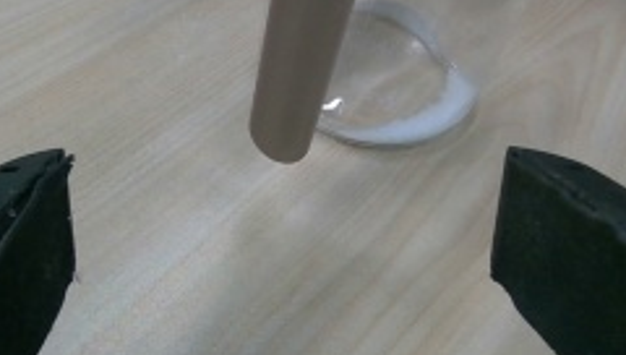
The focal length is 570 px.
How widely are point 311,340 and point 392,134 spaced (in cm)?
7.3

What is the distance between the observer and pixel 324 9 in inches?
4.63

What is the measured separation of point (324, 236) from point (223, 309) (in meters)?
0.037

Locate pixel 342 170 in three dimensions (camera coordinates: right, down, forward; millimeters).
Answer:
(9, -2, 183)

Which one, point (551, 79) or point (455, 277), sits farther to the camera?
point (551, 79)

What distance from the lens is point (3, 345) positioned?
0.070 meters

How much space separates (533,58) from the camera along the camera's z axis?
0.767 ft

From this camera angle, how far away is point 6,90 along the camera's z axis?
0.177 metres

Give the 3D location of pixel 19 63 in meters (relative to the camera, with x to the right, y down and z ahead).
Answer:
(-0.103, -0.040, 0.185)

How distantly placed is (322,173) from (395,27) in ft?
0.168

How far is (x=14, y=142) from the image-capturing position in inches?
6.53

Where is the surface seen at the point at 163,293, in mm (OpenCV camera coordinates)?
(-40, 31, 148)

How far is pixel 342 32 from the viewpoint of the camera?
0.124 meters

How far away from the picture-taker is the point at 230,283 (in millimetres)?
153

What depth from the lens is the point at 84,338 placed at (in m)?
0.137

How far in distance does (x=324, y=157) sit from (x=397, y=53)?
0.138 feet

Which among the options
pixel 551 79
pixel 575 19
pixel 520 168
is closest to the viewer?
pixel 520 168

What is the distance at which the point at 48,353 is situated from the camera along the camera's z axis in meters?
0.133

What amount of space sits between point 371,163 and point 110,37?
0.106 m

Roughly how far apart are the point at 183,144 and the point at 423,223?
7.8 cm

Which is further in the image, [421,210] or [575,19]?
[575,19]

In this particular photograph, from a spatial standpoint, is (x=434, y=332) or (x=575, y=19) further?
(x=575, y=19)

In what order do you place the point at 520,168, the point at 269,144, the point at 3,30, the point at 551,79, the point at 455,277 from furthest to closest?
the point at 551,79 → the point at 3,30 → the point at 455,277 → the point at 269,144 → the point at 520,168
